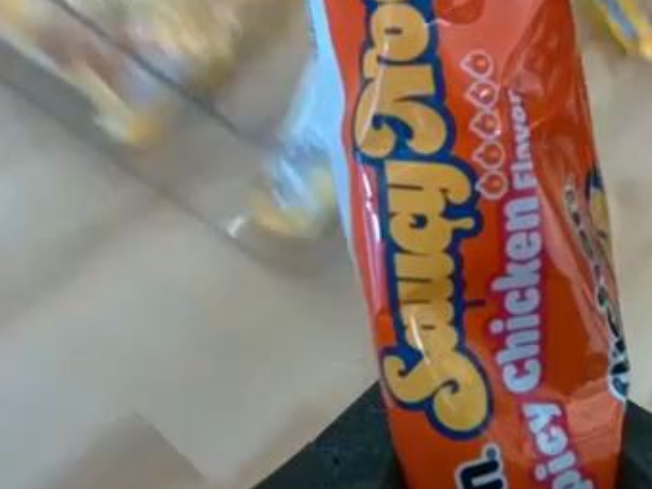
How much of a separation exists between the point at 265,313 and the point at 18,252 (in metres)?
0.092

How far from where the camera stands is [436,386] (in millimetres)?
67

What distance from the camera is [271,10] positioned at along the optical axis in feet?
0.934

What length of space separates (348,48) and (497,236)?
0.088 feet

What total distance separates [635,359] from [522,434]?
297 mm

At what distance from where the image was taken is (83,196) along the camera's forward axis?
26.2cm

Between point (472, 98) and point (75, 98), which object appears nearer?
point (472, 98)

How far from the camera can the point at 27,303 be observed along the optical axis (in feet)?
0.790

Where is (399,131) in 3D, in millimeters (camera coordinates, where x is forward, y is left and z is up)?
(68, -8, 12)

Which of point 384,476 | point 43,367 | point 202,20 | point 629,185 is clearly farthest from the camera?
point 629,185

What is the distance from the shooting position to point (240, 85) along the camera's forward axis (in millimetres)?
304

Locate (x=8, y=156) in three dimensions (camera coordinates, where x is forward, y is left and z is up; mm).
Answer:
(259, 118, 33)

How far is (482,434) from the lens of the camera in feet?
0.215

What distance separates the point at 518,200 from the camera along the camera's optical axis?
0.066m

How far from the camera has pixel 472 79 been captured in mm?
67

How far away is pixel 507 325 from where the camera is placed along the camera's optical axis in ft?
0.217

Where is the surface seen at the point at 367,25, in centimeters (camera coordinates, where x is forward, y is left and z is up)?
(7.0, -0.5, 2.4)

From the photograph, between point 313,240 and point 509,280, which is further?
point 313,240

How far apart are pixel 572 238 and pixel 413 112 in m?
0.023

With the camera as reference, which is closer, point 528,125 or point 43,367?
point 528,125

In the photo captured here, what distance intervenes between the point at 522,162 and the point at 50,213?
22.6 cm

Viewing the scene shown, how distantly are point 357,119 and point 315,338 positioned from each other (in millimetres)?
206

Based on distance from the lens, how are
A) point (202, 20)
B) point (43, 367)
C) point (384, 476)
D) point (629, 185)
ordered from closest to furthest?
point (384, 476)
point (43, 367)
point (202, 20)
point (629, 185)
